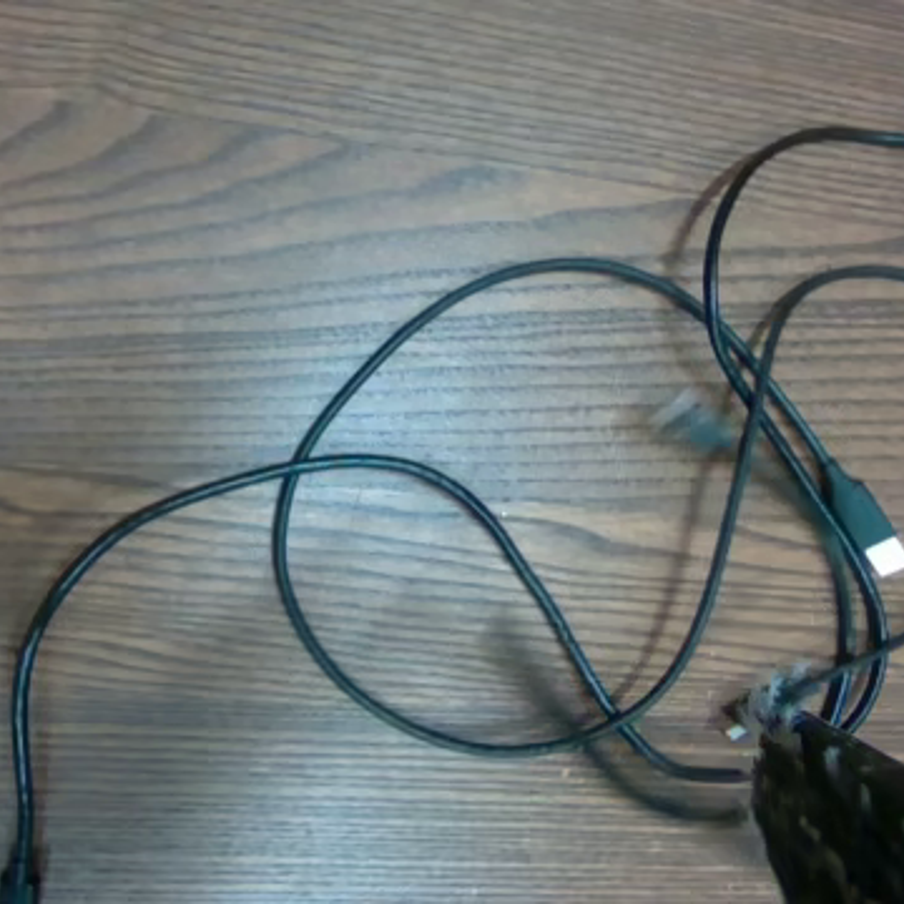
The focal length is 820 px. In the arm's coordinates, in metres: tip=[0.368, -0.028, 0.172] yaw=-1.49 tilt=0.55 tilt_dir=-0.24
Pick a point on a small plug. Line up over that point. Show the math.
Small plug: pixel (852, 500)
Spot straight below the gripper: (265, 586)
Gap right in the image ≈ 0.218 m
Gap up in the image ≈ 0.029 m
Image right, in the arm's axes = (cos(yaw), sin(yaw)) = (cos(-1.49), sin(-1.49)) = (0.081, -0.997)
Image up, in the arm's axes = (-sin(yaw), cos(yaw)) = (0.997, 0.081)
Move = gap right × image right + gap up × image up = 0.218 × (0.081, -0.997) + 0.029 × (0.997, 0.081) = (0.047, -0.215) m
Goal = tip + move = (0.368, -0.028) + (0.047, -0.215) = (0.415, -0.243) m
Distance to move = √(0.047² + (-0.215)²) = 0.220 m
Lined up already (within 0.02 m)? 0.220 ≥ 0.02, so no
